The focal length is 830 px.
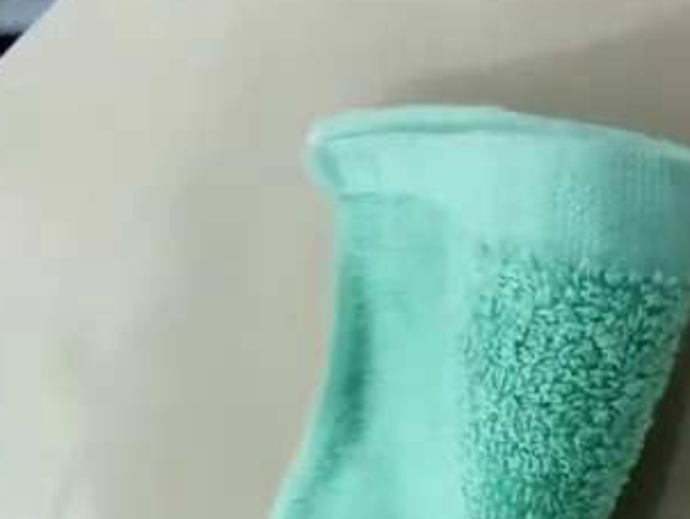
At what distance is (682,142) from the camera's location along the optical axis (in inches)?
7.56

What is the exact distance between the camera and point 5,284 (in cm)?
69.3

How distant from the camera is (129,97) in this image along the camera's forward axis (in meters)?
0.443

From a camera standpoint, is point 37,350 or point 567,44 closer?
point 567,44

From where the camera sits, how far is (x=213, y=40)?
1.198 feet

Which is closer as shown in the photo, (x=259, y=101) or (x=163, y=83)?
(x=259, y=101)

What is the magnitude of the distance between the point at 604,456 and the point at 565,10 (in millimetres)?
136

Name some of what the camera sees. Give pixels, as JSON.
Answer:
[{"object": "towel", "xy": [503, 371]}]

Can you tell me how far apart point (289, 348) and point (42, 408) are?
0.385m

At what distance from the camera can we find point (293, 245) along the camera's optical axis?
12.88 inches

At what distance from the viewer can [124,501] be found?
0.517 meters

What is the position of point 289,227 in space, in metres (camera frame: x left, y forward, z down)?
(0.022, 0.329, -0.013)

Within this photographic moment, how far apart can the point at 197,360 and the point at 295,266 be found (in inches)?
4.03

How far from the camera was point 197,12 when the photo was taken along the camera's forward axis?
0.377 meters

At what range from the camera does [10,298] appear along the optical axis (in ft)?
2.223

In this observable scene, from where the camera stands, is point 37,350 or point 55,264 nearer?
point 55,264

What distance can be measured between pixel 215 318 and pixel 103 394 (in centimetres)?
17.5

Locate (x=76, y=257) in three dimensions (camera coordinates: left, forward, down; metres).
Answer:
(0.178, 0.531, -0.005)
